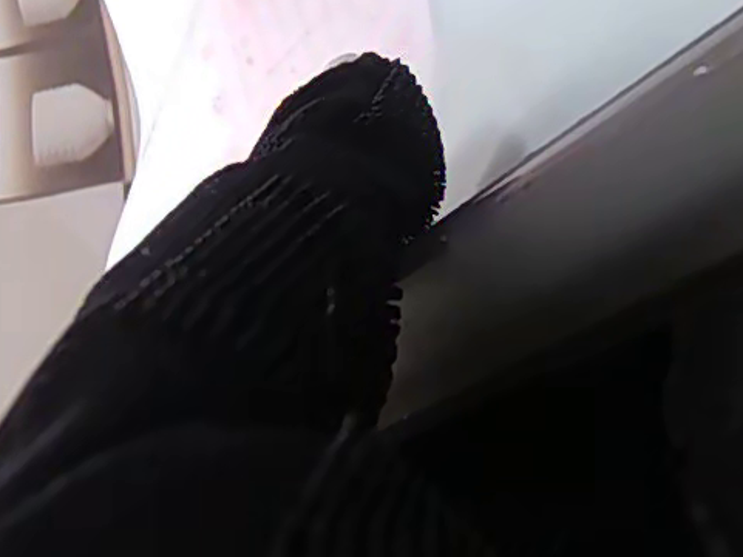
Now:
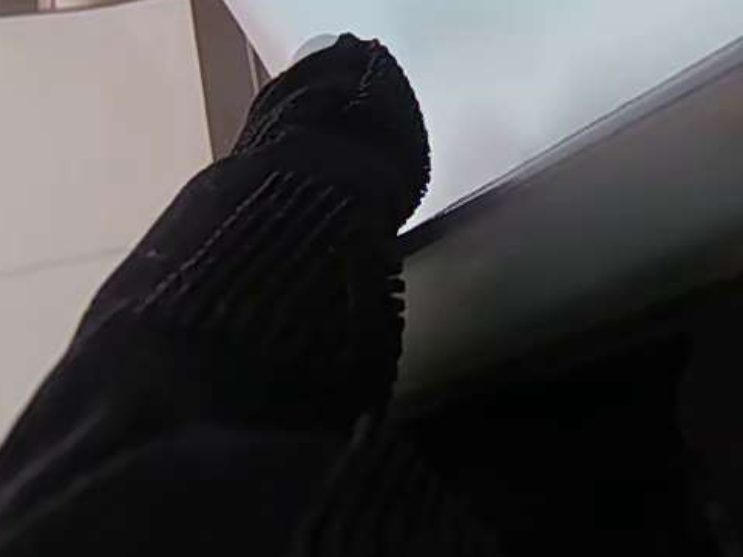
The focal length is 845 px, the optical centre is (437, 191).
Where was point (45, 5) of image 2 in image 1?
out of view
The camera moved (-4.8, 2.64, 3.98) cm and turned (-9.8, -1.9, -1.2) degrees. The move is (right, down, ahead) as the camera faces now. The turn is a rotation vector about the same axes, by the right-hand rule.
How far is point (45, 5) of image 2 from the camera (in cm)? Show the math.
Same point in image 1: out of view, so can't triangulate
Estimated depth ≈ 74.9 cm
